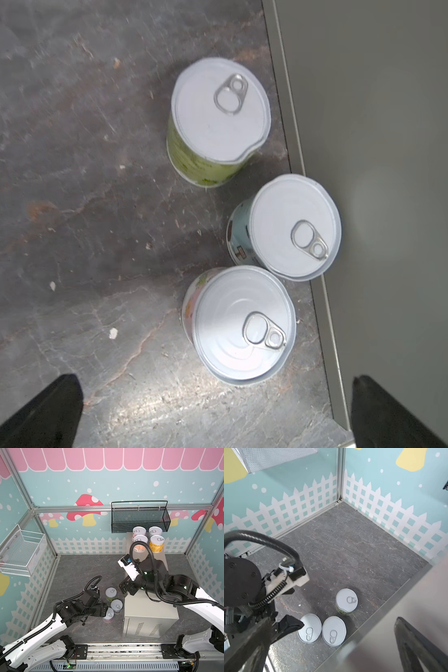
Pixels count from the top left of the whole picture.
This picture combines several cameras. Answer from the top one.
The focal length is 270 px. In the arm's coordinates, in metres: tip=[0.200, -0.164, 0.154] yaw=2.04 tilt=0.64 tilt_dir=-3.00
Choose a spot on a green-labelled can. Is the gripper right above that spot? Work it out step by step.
Green-labelled can: at (218, 118)
Going straight down, the gripper lands at: (169, 322)
Gap right in the image ≈ 0.027 m
Gap up in the image ≈ 0.143 m
Image right, in the arm's axes = (cos(yaw), sin(yaw)) = (cos(2.04), sin(2.04)) = (-0.452, 0.892)
Image up, in the arm's axes = (-sin(yaw), cos(yaw)) = (-0.892, -0.452)
Move = gap right × image right + gap up × image up = 0.027 × (-0.452, 0.892) + 0.143 × (-0.892, -0.452) = (-0.140, -0.041) m
Target = tip + move = (0.200, -0.164) + (-0.140, -0.041) = (0.060, -0.205) m
Length of the move = √((-0.140)² + (-0.041)²) = 0.146 m
Lined up (within 0.02 m)? 0.146 ≥ 0.02, so no
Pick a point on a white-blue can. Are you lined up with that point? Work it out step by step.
White-blue can: at (294, 227)
Going straight down, the gripper lands at: (169, 322)
Gap right in the image ≈ 0.085 m
Gap up in the image ≈ 0.071 m
Image right, in the arm's axes = (cos(yaw), sin(yaw)) = (cos(2.04), sin(2.04)) = (-0.452, 0.892)
Image up, in the arm's axes = (-sin(yaw), cos(yaw)) = (-0.892, -0.452)
Move = gap right × image right + gap up × image up = 0.085 × (-0.452, 0.892) + 0.071 × (-0.892, -0.452) = (-0.102, 0.044) m
Target = tip + move = (0.200, -0.164) + (-0.102, 0.044) = (0.098, -0.120) m
Length of the move = √((-0.102)² + 0.044²) = 0.111 m
Lined up (within 0.02 m)? 0.111 ≥ 0.02, so no
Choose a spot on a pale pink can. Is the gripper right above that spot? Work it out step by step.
Pale pink can: at (243, 325)
Going straight down, the gripper lands at: (169, 322)
Gap right in the image ≈ 0.044 m
Gap up in the image ≈ 0.006 m
Image right, in the arm's axes = (cos(yaw), sin(yaw)) = (cos(2.04), sin(2.04)) = (-0.452, 0.892)
Image up, in the arm's axes = (-sin(yaw), cos(yaw)) = (-0.892, -0.452)
Move = gap right × image right + gap up × image up = 0.044 × (-0.452, 0.892) + 0.006 × (-0.892, -0.452) = (-0.025, 0.037) m
Target = tip + move = (0.200, -0.164) + (-0.025, 0.037) = (0.175, -0.127) m
Length of the move = √((-0.025)² + 0.037²) = 0.045 m
Lined up (within 0.02 m)? 0.045 ≥ 0.02, so no
